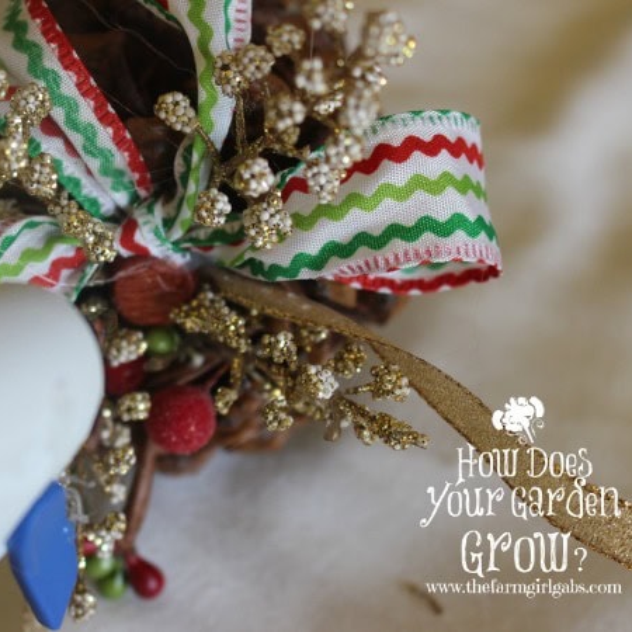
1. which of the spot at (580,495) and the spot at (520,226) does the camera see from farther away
the spot at (520,226)
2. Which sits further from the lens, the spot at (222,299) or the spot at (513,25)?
the spot at (513,25)
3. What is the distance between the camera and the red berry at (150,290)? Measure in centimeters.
24.7 cm
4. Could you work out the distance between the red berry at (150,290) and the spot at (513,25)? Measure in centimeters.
13.1 cm
